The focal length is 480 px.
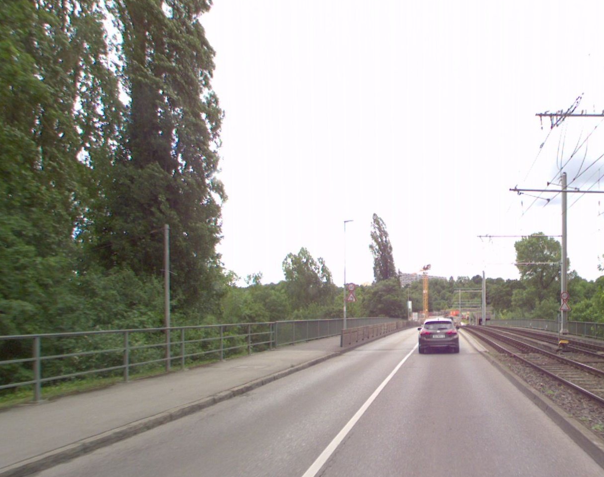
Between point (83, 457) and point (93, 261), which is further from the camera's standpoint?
point (93, 261)

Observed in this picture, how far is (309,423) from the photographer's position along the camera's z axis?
7.13 m

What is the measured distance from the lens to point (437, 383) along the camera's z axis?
10.5 metres

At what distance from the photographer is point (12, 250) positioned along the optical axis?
1505 centimetres

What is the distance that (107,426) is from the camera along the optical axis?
7.43m

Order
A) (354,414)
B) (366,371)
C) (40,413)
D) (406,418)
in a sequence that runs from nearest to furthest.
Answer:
(406,418) < (354,414) < (40,413) < (366,371)

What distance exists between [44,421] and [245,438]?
3323 mm

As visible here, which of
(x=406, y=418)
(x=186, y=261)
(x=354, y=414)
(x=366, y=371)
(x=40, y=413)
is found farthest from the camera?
(x=186, y=261)

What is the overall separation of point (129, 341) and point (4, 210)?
13.3 ft

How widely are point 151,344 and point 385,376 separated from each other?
22.7ft

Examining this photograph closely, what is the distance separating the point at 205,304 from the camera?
24.5 meters

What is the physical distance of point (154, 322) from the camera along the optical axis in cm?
1644

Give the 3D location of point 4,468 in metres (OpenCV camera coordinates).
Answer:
(-2.99, 2.41, 5.72)

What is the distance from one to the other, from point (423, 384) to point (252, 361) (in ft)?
24.5

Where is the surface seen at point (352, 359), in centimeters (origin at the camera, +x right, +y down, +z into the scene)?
(195, 450, 1814)

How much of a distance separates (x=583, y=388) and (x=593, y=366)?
576cm

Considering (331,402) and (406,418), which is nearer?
(406,418)

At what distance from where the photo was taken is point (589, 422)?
5.89 metres

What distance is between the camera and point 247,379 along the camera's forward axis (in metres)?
12.3

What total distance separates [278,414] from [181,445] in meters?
1.99

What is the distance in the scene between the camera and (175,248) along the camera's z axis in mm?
21044

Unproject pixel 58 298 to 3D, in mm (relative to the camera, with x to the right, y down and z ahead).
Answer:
(-5645, 1562, 13639)

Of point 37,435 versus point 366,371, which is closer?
point 37,435
